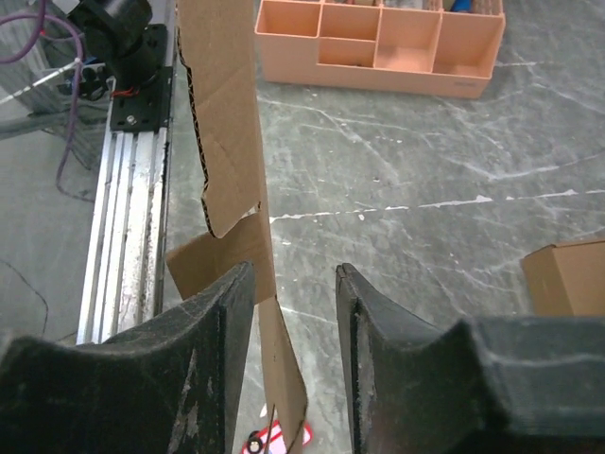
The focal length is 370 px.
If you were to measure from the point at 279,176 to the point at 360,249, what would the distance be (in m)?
0.148

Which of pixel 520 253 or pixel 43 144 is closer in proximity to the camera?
pixel 520 253

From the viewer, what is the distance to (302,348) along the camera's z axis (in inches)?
16.88

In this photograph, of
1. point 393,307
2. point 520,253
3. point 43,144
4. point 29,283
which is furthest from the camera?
point 43,144

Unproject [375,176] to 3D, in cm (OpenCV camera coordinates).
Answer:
(9.0, -6.5, 50.5)

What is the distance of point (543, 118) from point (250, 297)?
0.568 metres

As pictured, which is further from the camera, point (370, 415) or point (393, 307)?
point (393, 307)

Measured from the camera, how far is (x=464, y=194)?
0.494 m

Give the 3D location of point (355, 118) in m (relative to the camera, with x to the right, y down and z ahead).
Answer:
(0.067, -0.153, 0.539)

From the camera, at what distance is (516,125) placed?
1.747ft

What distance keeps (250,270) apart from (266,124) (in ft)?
1.419

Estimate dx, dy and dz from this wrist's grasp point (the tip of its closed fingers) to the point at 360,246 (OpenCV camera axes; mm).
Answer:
(68, 11, 321)

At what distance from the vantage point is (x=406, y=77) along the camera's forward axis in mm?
522

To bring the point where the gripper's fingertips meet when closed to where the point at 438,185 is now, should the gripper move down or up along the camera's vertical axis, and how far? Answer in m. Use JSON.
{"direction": "up", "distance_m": 0.069}

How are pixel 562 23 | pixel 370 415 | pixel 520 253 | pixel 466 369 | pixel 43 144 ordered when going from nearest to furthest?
pixel 466 369
pixel 370 415
pixel 520 253
pixel 562 23
pixel 43 144

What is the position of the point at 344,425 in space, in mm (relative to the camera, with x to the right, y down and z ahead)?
(38, 218, 400)

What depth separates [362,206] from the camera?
49.0cm

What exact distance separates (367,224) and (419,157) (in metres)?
0.126

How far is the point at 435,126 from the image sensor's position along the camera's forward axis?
20.96 inches

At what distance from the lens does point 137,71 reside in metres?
0.525

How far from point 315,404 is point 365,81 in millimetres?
434

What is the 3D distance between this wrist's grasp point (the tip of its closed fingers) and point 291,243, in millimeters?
324

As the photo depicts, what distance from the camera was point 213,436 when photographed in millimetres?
85

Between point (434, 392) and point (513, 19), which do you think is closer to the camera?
point (434, 392)

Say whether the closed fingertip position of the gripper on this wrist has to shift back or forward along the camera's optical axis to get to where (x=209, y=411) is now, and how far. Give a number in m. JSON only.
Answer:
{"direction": "back", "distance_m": 0.067}

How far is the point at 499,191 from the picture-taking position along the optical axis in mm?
496

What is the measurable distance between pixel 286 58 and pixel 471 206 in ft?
1.055
